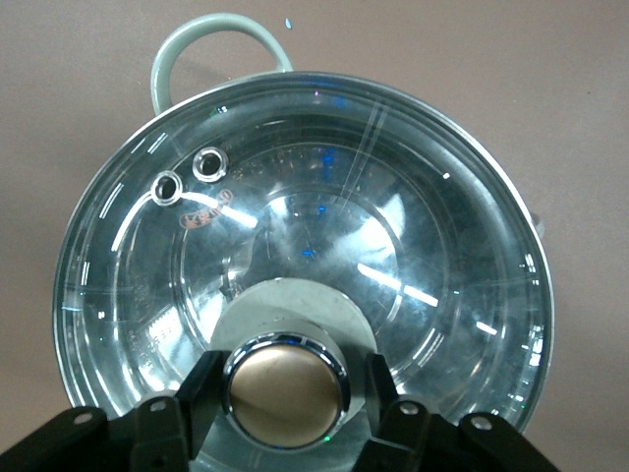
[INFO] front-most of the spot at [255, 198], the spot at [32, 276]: The spot at [255, 198].
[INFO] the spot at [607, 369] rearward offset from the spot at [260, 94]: 14.4 centimetres.
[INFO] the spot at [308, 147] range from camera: 20.5 centimetres.
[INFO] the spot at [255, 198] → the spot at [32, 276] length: 24.3 centimetres.
